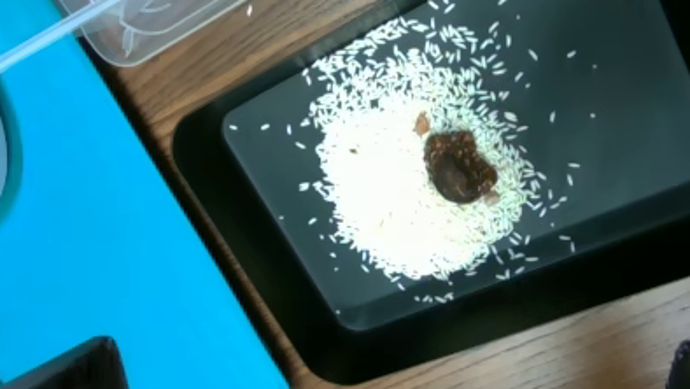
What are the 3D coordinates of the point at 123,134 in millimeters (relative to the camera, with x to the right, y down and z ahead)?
(-139, -39, 370)

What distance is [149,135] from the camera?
1.208 feet

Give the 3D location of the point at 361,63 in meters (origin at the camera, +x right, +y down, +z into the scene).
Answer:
(0.010, -0.072, 0.309)

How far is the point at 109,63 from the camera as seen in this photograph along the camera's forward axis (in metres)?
0.356

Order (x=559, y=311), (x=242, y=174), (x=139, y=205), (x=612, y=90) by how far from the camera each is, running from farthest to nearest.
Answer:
(x=139, y=205), (x=242, y=174), (x=559, y=311), (x=612, y=90)

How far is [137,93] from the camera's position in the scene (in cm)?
35.9

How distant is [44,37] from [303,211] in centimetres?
16.9

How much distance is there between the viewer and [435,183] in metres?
0.322

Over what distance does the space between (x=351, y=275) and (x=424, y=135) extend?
0.106 metres

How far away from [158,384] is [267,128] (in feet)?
0.759

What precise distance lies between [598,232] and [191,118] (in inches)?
9.47

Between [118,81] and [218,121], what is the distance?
2.79 inches

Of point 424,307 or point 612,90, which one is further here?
point 424,307

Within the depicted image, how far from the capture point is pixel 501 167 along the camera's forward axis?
12.22 inches

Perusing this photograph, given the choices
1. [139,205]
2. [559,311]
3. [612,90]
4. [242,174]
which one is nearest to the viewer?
[612,90]

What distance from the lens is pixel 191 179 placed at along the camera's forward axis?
1.109 ft

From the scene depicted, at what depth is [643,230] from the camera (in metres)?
0.304

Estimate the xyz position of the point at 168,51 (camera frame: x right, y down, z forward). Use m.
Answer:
(-0.104, -0.085, 0.342)

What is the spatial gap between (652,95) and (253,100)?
0.719ft

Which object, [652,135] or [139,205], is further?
[139,205]

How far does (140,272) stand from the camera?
1.349ft

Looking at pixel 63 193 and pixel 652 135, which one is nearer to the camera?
pixel 652 135

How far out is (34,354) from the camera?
1.543 feet
